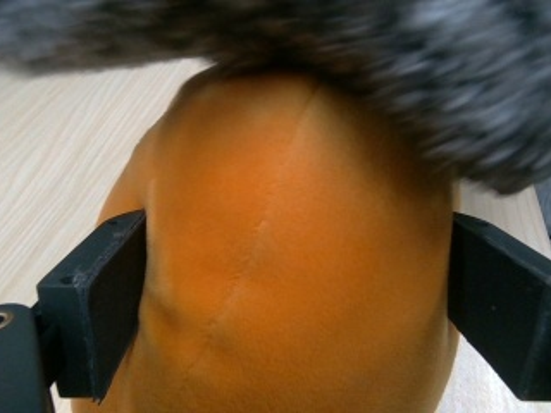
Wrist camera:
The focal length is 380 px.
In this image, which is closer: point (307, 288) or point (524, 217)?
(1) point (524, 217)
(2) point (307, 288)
2

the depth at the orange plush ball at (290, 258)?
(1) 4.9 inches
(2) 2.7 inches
2

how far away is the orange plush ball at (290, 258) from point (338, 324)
0.6 inches.

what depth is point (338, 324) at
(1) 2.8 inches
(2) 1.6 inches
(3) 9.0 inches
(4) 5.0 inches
1

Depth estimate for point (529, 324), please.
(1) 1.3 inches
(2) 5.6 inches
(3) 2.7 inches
3

